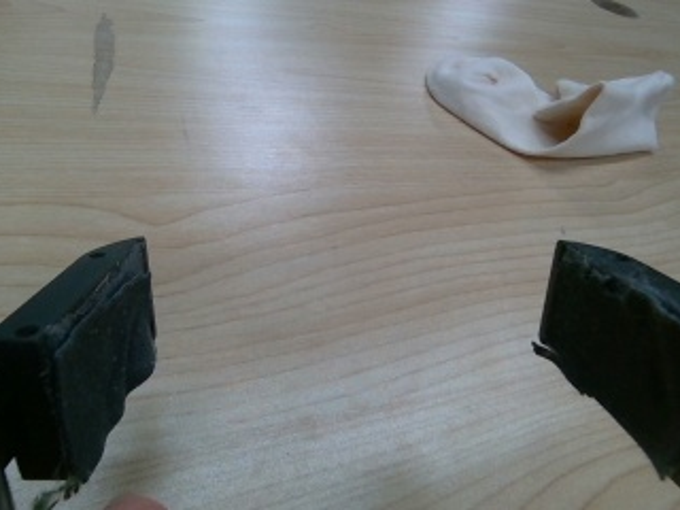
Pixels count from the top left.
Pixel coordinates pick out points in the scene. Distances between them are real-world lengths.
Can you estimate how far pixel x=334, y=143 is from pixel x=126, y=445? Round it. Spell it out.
fifteen centimetres
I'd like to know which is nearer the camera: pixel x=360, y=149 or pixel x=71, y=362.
pixel x=71, y=362
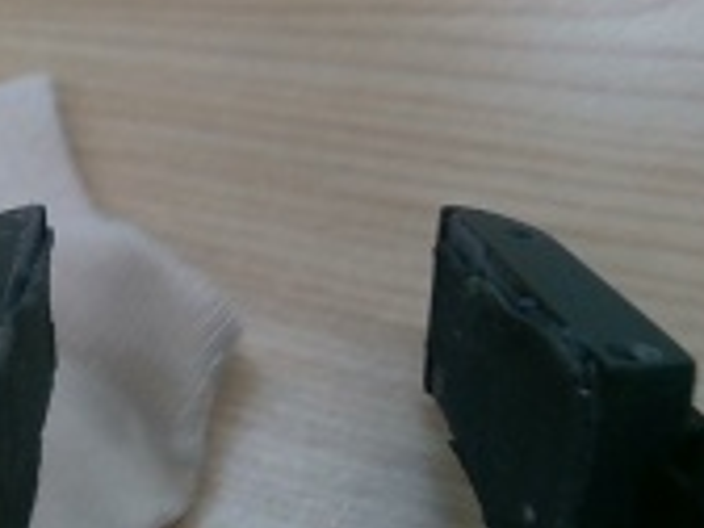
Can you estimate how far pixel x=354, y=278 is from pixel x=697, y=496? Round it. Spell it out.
six centimetres
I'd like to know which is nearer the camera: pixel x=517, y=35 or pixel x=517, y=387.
pixel x=517, y=387
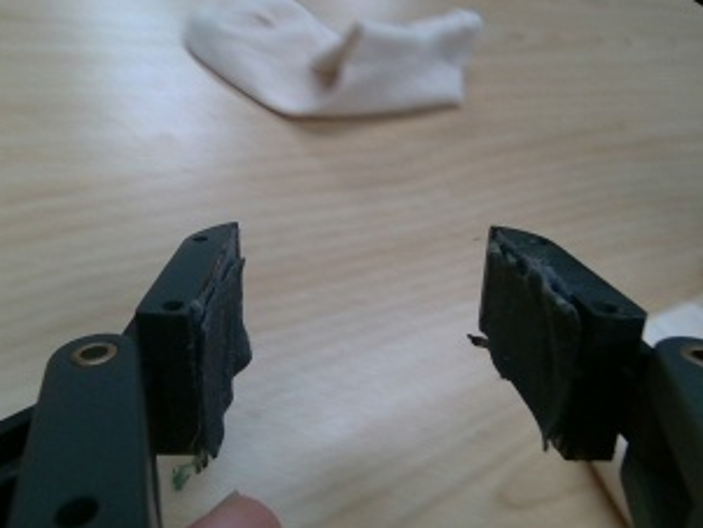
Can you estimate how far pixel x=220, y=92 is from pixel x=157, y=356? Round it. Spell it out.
fifteen centimetres
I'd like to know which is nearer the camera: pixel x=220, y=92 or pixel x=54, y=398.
pixel x=54, y=398
